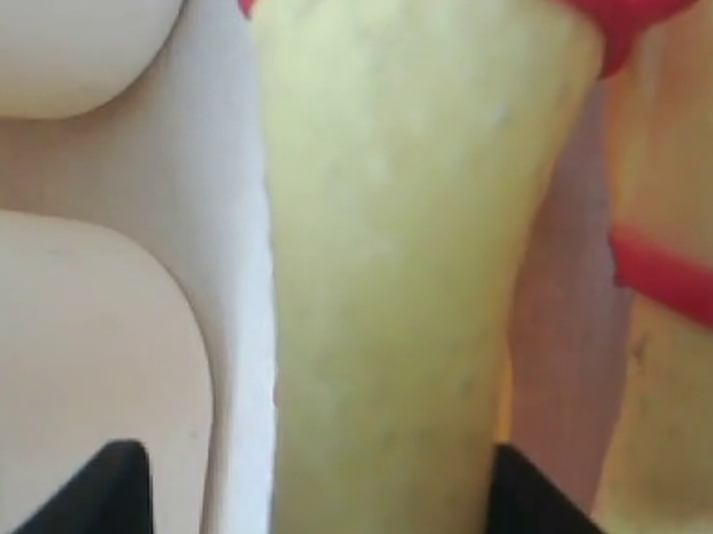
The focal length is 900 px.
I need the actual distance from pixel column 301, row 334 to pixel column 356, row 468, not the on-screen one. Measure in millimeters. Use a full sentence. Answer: The estimated distance from pixel column 356, row 468 to pixel column 301, row 334 is 16 mm.
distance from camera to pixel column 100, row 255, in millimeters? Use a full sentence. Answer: Pixel column 100, row 255 appears at a camera distance of 203 mm.
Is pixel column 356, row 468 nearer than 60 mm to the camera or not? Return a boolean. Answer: false
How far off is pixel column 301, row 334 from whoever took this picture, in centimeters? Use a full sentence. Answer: The estimated depth of pixel column 301, row 334 from the camera is 10.1 cm.
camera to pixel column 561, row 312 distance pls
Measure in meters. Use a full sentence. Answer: Relative to the camera, pixel column 561, row 312 sits at a depth of 0.173 m.
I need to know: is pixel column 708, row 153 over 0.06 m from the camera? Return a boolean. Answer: true
